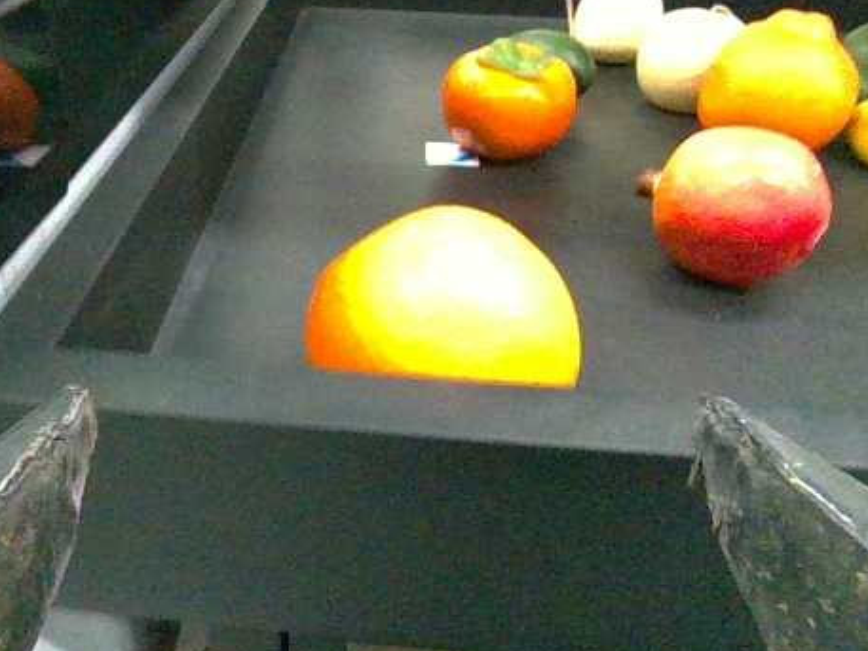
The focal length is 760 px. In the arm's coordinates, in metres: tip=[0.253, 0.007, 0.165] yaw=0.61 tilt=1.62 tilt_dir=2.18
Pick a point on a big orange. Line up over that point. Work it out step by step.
Big orange: at (509, 93)
Where the gripper would land: below the image
Gap right in the image ~ 0.109 m
Gap up in the image ~ 0.387 m
Image right, in the arm's axes = (cos(yaw), sin(yaw)) = (cos(0.61), sin(0.61)) = (0.820, 0.573)
Image up, in the arm's axes = (-sin(yaw), cos(yaw)) = (-0.573, 0.820)
Move = gap right * image right + gap up * image up = 0.109 * (0.820, 0.573) + 0.387 * (-0.573, 0.820) = (-0.132, 0.380) m
Target = tip + move = (0.253, 0.007) + (-0.132, 0.380) = (0.121, 0.387) m
Length of the move = sqrt((-0.132)**2 + 0.380**2) = 0.402 m
Lined up before the move (within 0.02 m)? 0.402 >= 0.02, so no
